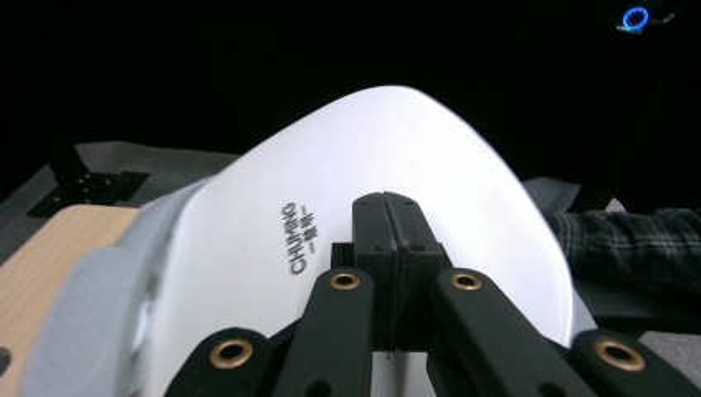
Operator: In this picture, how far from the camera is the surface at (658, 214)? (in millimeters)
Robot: Approximately 424 mm
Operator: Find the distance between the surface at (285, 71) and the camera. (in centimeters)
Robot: Approximately 132.5 cm
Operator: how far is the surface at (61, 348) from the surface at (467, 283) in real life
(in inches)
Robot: Approximately 5.6 in
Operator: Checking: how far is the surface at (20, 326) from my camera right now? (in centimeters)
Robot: Approximately 40.6 cm
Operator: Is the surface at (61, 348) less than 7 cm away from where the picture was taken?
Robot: No
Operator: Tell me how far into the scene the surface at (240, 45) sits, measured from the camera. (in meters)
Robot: Approximately 1.285 m
